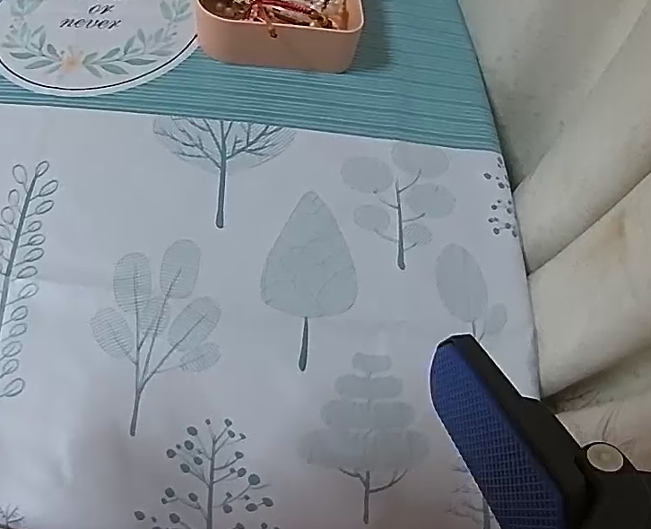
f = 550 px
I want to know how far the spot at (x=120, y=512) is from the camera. The depth is 11.0 in.
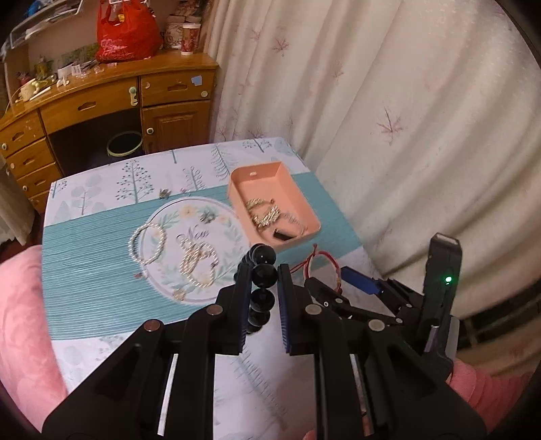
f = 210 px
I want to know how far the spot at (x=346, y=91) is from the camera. The depth is 16.4 in.
